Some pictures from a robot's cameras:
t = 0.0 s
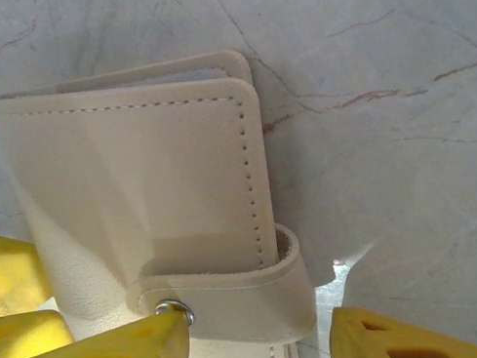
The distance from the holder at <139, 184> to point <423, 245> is 2.5 in.
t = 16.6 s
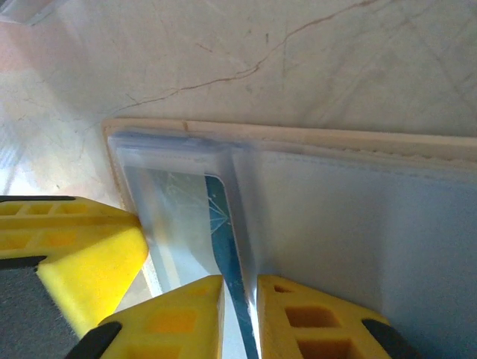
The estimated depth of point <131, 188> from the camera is 4.7 in.
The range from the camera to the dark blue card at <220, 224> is 3.6 in.
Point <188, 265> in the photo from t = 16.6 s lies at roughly 4.5 in from the camera.
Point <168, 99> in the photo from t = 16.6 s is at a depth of 3.9 in.
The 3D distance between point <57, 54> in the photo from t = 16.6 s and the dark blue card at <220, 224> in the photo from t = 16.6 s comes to 4.9 in.
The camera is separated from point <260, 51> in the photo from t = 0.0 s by 3.3 in.
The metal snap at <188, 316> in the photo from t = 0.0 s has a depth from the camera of 3.5 in.
